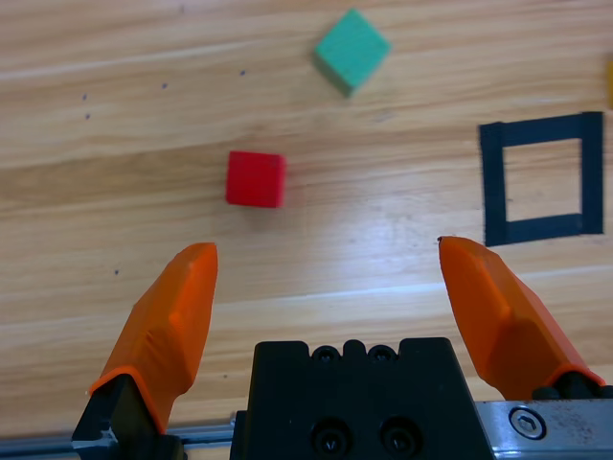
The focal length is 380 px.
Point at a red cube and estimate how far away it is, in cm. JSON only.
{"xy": [256, 174], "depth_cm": 28.0}
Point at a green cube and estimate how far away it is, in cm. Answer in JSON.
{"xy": [350, 53], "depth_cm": 26.7}
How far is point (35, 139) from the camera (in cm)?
32.1
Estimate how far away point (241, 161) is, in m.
0.279
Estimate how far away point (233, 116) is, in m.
0.314
